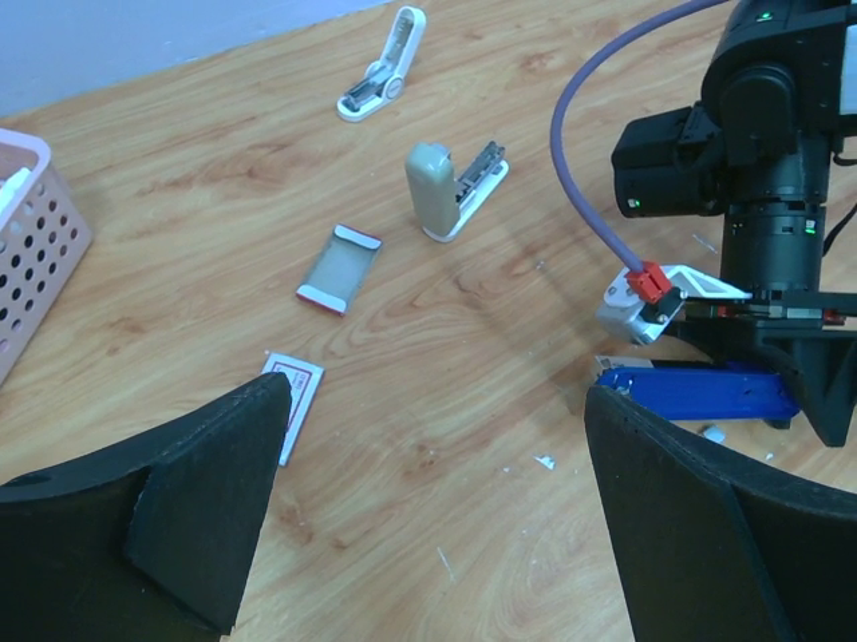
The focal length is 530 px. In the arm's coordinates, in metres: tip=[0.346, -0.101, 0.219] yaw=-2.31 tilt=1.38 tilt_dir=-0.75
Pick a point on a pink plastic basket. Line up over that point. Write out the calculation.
Pink plastic basket: at (46, 237)
Spot straight below the gripper: (409, 514)
Offset right in the picture ≈ -0.248 m
Offset up in the picture ≈ 0.153 m
Picture right, in the arm's axes = (cos(yaw), sin(yaw)) = (cos(-2.31), sin(-2.31)) = (-0.674, -0.739)
Picture up, in the arm's axes = (-sin(yaw), cos(yaw)) = (0.739, -0.674)
Move = offset right × picture right + offset up × picture up = -0.248 × (-0.674, -0.739) + 0.153 × (0.739, -0.674) = (0.280, 0.080) m
New position = tip + move = (0.346, -0.101) + (0.280, 0.080) = (0.626, -0.021) m
Distance to move = √(0.280² + 0.080²) = 0.291 m
Lined up before the move (within 0.02 m)? 0.291 ≥ 0.02, so no
